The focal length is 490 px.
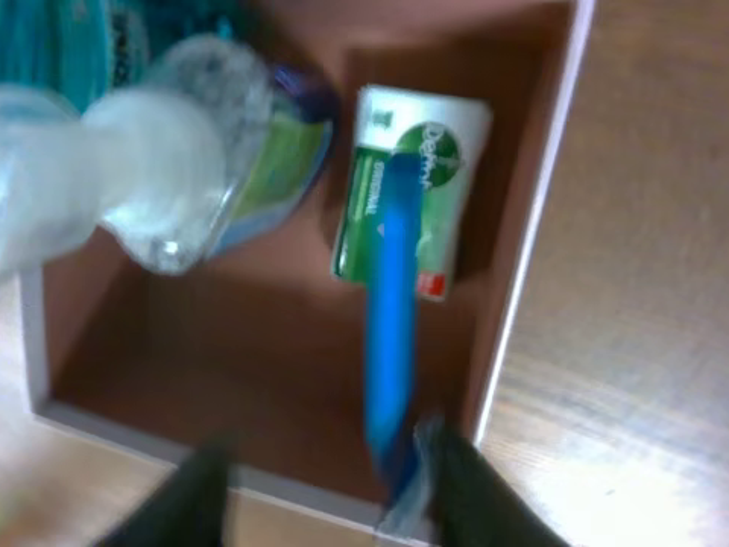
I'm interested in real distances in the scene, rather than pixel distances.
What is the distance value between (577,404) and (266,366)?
0.17 meters

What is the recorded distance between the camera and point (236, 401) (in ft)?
0.87

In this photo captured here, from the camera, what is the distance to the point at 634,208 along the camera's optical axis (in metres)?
0.23

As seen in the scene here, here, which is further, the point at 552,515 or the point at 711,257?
the point at 552,515

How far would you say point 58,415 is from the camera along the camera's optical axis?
21.6cm

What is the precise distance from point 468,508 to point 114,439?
0.640 ft

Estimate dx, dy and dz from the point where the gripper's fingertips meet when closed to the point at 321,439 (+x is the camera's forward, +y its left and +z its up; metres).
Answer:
(0.149, 0.013, -0.048)

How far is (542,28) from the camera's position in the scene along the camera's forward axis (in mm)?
213

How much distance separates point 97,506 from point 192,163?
1.079 ft

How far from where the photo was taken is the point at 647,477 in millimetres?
260

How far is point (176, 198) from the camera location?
138 mm

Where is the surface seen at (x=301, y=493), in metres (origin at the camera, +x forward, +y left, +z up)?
(0.203, 0.026, -0.091)

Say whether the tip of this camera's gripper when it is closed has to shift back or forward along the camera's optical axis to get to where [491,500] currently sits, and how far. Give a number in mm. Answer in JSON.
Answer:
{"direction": "back", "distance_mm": 28}

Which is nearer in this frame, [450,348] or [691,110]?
[691,110]

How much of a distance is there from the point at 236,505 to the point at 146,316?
0.14m

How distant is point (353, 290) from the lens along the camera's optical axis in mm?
264

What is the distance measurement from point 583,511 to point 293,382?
0.17 m

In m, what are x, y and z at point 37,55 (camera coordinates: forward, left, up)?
(0.129, 0.092, 0.061)

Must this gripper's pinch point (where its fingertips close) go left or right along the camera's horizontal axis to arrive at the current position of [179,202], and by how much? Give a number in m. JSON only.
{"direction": "left", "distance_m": 0.045}

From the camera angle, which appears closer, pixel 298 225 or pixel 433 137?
pixel 433 137

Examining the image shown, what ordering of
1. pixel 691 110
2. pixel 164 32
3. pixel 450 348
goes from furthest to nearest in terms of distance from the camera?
pixel 450 348
pixel 691 110
pixel 164 32

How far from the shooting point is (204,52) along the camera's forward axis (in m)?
0.15

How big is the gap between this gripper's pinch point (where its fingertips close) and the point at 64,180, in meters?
0.08

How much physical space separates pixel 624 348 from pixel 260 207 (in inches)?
7.33

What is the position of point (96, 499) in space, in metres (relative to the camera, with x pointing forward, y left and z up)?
(0.345, 0.198, -0.167)

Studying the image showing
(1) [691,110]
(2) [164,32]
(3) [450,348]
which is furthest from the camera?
(3) [450,348]

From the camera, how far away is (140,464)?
327 mm
